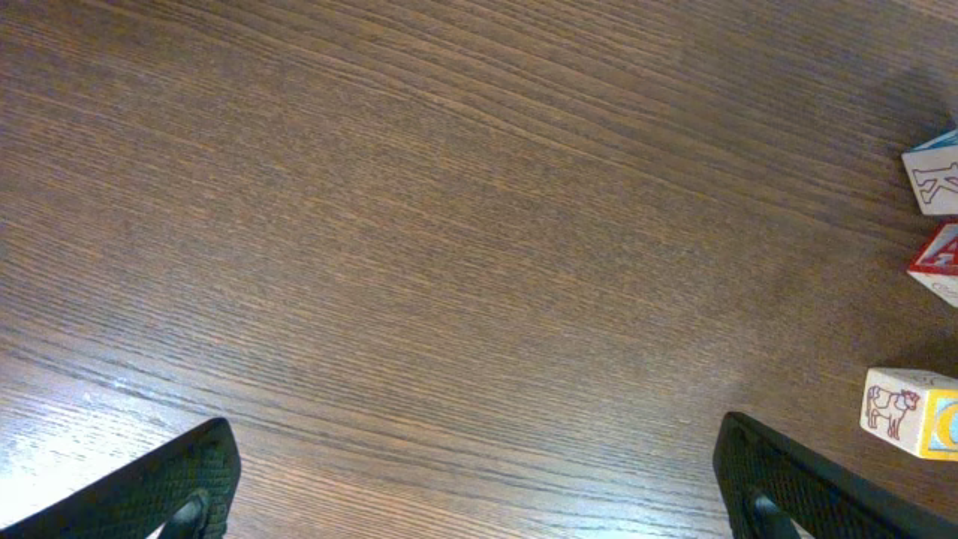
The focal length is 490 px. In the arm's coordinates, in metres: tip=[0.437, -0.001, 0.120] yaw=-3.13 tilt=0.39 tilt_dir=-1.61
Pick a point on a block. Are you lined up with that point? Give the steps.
Block: pixel (909, 402)
Going straight down, the gripper lands at: (473, 326)
Gap right in the picture: about 0.187 m
Gap up in the picture: about -0.028 m
Picture right, in the arm's axes = (cos(yaw), sin(yaw)) = (cos(-3.13), sin(-3.13)) = (-1.000, -0.012)
Picture up, in the arm's axes = (-sin(yaw), cos(yaw)) = (0.012, -1.000)
Move = gap right * picture right + gap up * picture up = 0.187 * (-1.000, -0.012) + (-0.028) * (0.012, -1.000) = (-0.187, 0.026) m
Goal = tip + move = (0.437, -0.001) + (-0.187, 0.026) = (0.250, 0.025) m
Length of the move = sqrt((-0.187)^2 + 0.026^2) = 0.189 m
Lined up (within 0.02 m)? 0.189 >= 0.02, so no
